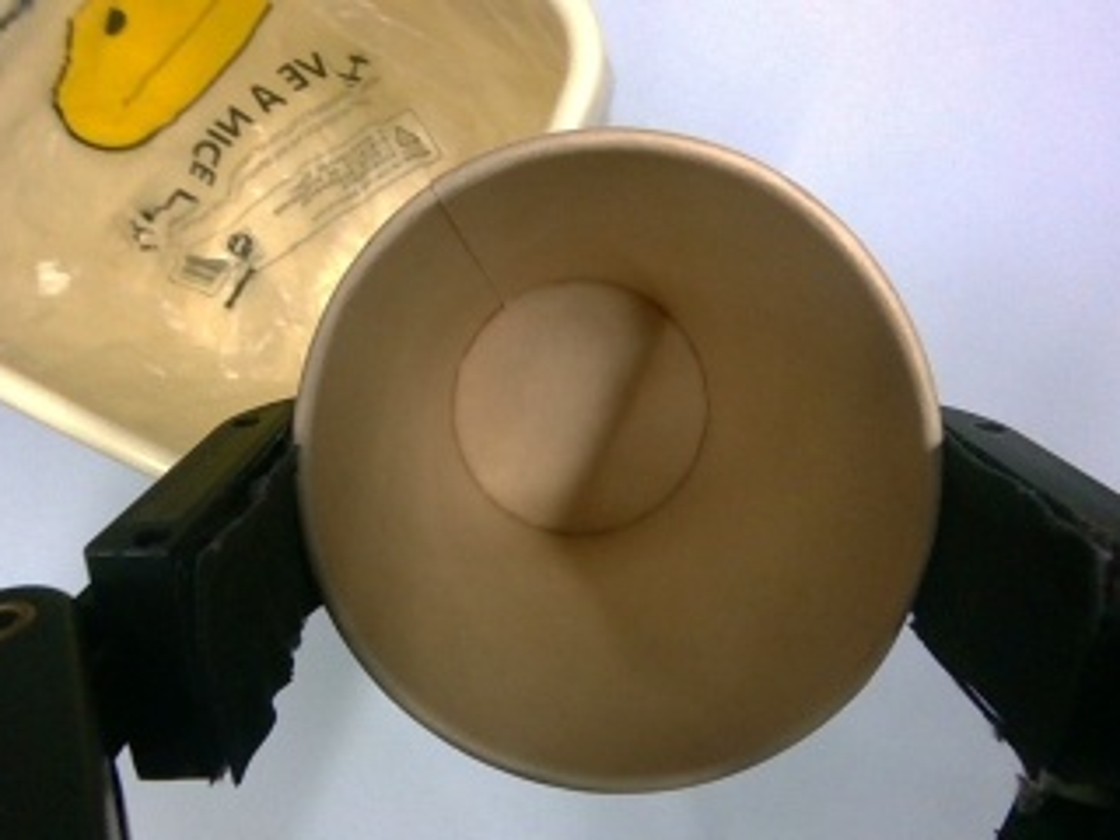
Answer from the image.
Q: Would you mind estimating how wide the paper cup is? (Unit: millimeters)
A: 72 mm.
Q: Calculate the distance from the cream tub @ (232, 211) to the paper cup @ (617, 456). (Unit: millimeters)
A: 231 mm.
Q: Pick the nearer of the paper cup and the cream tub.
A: The paper cup.
